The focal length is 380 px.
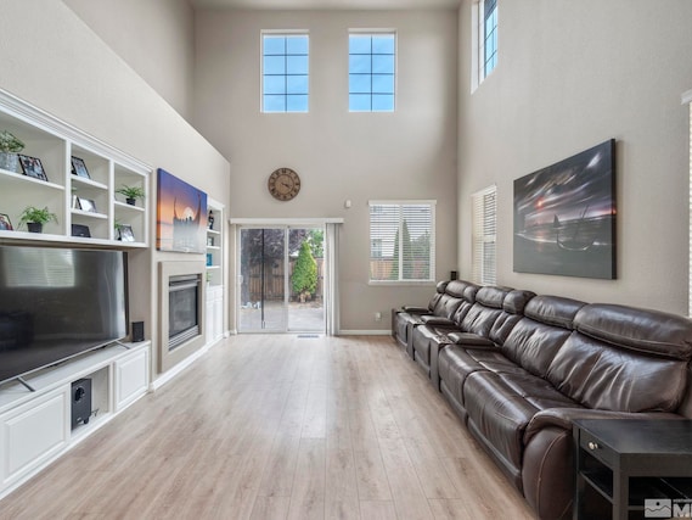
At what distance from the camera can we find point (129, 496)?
2.18 meters

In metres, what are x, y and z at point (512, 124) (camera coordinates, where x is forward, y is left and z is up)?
(4.77, -2.03, 1.65)

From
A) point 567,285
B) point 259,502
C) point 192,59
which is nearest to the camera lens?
point 259,502

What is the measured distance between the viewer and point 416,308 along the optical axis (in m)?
6.21

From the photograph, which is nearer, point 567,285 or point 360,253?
point 567,285

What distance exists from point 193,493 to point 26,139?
2.66 metres

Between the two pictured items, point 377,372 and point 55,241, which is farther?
point 377,372

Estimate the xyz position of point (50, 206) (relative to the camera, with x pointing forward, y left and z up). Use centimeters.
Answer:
(266, 212, 38)

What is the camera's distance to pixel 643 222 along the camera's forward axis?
110 inches

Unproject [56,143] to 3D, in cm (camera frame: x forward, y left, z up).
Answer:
(269, 210, 85)

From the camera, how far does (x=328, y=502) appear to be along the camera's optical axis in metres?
2.17

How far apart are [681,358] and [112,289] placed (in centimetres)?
408

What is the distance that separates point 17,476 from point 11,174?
5.92ft

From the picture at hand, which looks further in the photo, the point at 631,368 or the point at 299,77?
the point at 299,77

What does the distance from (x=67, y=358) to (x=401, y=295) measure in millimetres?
5164

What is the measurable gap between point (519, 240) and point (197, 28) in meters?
6.47

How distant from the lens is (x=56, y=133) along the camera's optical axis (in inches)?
102

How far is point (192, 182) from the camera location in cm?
506

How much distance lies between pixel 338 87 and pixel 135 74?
4015 mm

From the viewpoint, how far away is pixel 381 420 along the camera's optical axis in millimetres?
3282

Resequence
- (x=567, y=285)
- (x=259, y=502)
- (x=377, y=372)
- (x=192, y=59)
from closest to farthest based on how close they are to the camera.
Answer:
(x=259, y=502) < (x=567, y=285) < (x=377, y=372) < (x=192, y=59)

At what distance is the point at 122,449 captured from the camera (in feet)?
8.86

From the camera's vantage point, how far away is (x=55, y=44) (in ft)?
8.35
